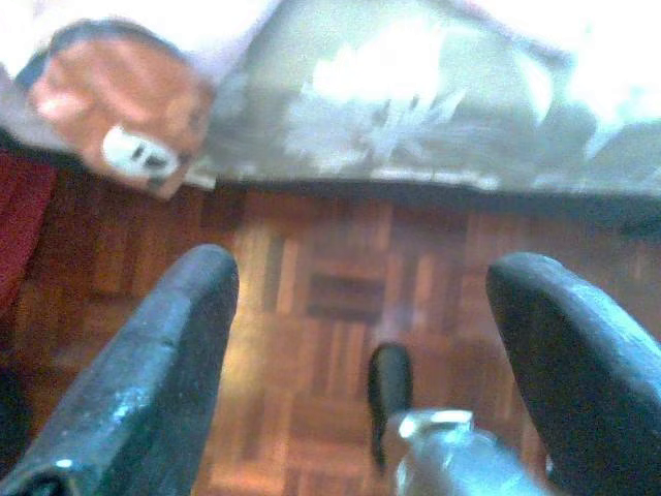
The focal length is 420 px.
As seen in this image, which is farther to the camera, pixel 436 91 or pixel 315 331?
pixel 315 331

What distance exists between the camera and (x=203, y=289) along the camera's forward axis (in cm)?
7.6

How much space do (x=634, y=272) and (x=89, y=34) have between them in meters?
0.820

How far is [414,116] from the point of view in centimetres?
31.6

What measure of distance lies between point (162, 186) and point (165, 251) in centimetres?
40.8

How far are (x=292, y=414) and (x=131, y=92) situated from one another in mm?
566

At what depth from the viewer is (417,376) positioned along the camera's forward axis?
0.688m

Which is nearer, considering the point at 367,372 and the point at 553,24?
the point at 553,24

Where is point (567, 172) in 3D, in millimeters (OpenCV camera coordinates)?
(203, -67, 352)

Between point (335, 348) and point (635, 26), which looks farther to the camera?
point (335, 348)

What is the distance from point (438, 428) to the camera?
34.4cm

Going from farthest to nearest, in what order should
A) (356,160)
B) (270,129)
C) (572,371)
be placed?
(356,160), (270,129), (572,371)

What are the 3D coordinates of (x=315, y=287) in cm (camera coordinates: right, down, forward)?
(-2.7, 6.4, 69.7)

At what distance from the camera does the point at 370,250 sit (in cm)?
70.2

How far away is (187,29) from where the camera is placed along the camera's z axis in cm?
24.4

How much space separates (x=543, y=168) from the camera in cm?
35.3

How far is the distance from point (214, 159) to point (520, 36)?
293 mm

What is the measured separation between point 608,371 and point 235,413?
70.2cm

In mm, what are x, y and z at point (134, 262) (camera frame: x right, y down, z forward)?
(-335, 23, 704)

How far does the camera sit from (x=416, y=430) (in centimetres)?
34.9

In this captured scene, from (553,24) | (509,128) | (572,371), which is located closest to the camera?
(572,371)

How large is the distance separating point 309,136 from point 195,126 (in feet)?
0.358

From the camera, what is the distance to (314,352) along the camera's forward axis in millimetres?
690
